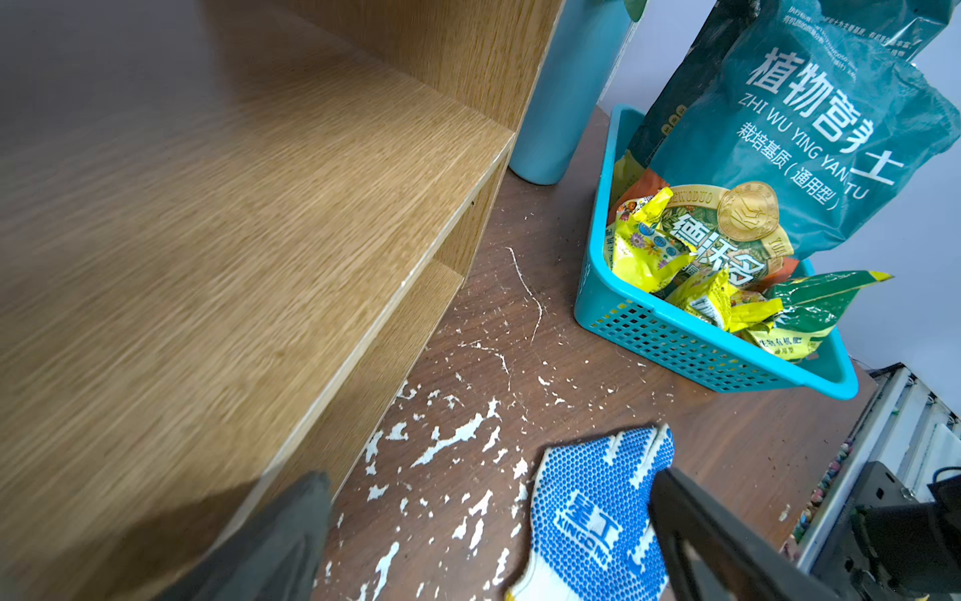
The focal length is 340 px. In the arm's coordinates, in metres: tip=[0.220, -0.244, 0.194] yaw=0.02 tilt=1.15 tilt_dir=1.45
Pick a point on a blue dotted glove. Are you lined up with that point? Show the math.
Blue dotted glove: pixel (595, 552)
Spot straight below the gripper: (408, 538)
Gap right in the picture ~ 0.140 m
Gap up in the picture ~ -0.007 m
Picture right, in the arm's axes = (cos(yaw), sin(yaw)) = (cos(0.02), sin(0.02)) = (1.000, 0.020)
Picture up, in the arm's axes = (-sin(yaw), cos(yaw)) = (-0.020, 1.000)
Move = gap right * picture right + gap up * picture up = 0.140 * (1.000, 0.020) + (-0.007) * (-0.020, 1.000) = (0.140, -0.004) m
Target = tip + move = (0.220, -0.244) + (0.140, -0.004) = (0.360, -0.248) m
Length of the move = sqrt(0.140**2 + (-0.004)**2) = 0.140 m
Lined up (within 0.02 m)? 0.140 >= 0.02, so no
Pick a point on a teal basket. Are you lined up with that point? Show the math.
Teal basket: pixel (618, 311)
Spot straight below the gripper: (408, 538)
Gap right in the picture ~ 0.167 m
Gap up in the picture ~ 0.166 m
Picture right, in the arm's axes = (cos(yaw), sin(yaw)) = (cos(0.02), sin(0.02)) = (1.000, 0.020)
Picture up, in the arm's axes = (-sin(yaw), cos(yaw)) = (-0.020, 1.000)
Move = gap right * picture right + gap up * picture up = 0.167 * (1.000, 0.020) + 0.166 * (-0.020, 1.000) = (0.164, 0.169) m
Target = tip + move = (0.220, -0.244) + (0.164, 0.169) = (0.384, -0.075) m
Length of the move = sqrt(0.164**2 + 0.169**2) = 0.235 m
Lined up (within 0.02 m)? 0.235 >= 0.02, so no
